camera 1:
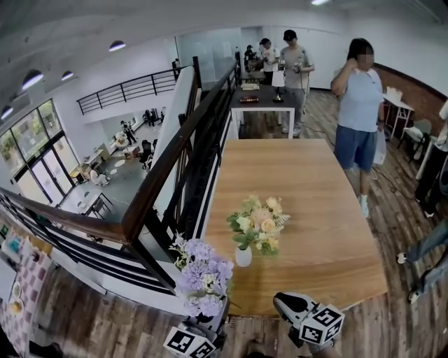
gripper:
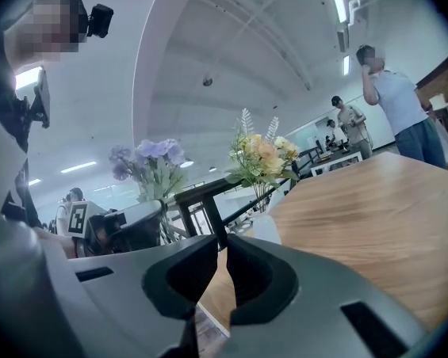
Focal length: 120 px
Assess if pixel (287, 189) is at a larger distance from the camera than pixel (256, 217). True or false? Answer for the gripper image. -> True
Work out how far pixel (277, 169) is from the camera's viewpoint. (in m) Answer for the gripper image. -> 0.230 m
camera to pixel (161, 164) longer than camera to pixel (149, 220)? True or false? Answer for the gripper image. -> True
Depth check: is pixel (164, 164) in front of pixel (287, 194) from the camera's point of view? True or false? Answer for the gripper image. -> True
